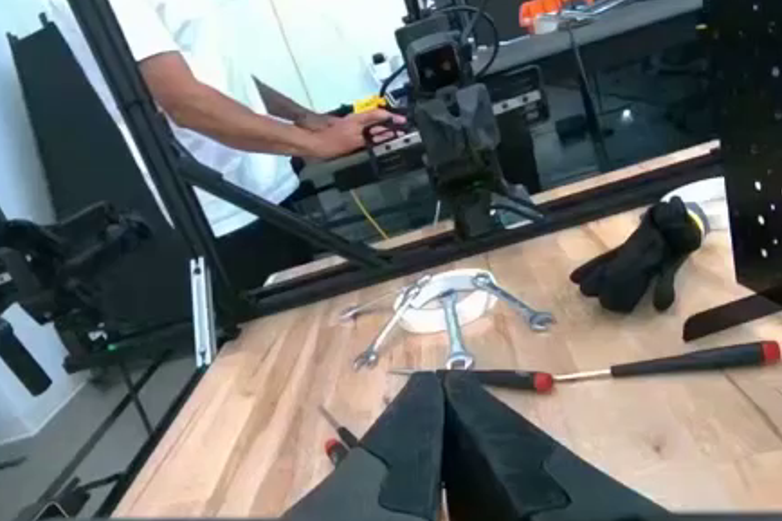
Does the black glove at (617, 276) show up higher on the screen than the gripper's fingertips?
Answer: Yes.
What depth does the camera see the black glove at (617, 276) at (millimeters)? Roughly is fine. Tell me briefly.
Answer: Around 501 millimeters.
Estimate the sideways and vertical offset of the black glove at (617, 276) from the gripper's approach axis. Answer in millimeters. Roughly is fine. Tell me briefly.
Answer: You'd move 183 millimeters right and 107 millimeters down.
